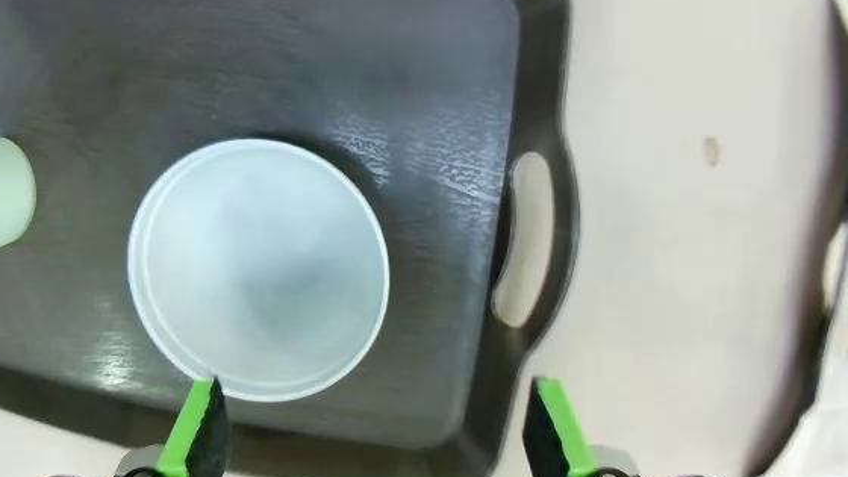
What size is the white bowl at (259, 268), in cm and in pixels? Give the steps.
Real span ≈ 11.5 cm
Edge pixels: (258, 140), (258, 402)
Span in the image = 402 - 140 = 262 px
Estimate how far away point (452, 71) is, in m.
0.256
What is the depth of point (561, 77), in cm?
23.0
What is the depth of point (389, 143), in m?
0.265
